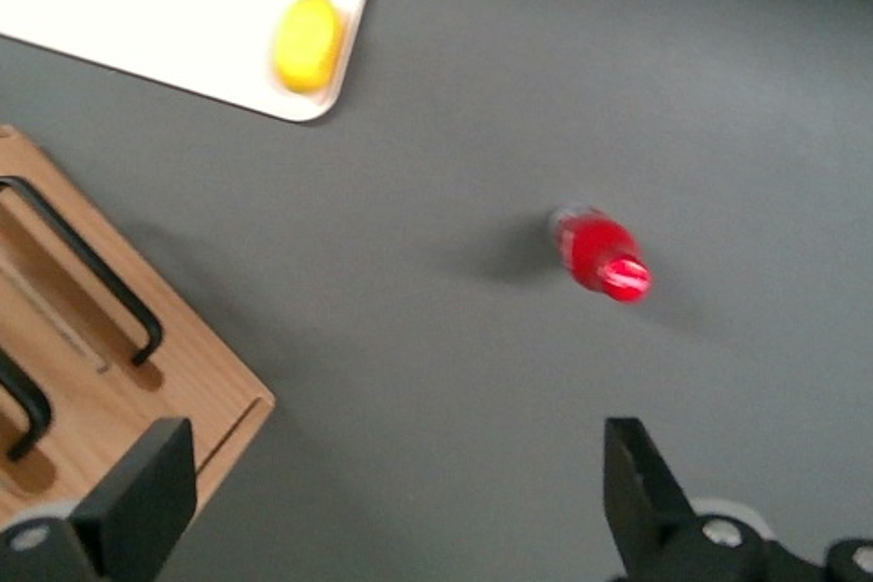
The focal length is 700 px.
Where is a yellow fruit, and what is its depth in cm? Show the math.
Position in the image: (308, 37)
Opposite edges: (274, 43), (341, 43)
Size in the image = 341 − 274 = 67 px
Actual size ≈ 5.4 cm
Distance from the camera = focal length × actual size ÷ size in the image = 700 × 5.4 ÷ 67 = 56.4 cm
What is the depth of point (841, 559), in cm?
9.0
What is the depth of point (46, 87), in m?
0.611
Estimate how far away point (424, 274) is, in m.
0.620
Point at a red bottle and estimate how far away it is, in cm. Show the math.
Position in the image: (598, 249)
Opposite edges: (575, 278), (625, 228)
Size in the image = √((625 − 575)² + (278 − 228)²) = 71 px
Actual size ≈ 5.1 cm
Distance from the camera = focal length × actual size ÷ size in the image = 700 × 5.1 ÷ 71 = 50.3 cm
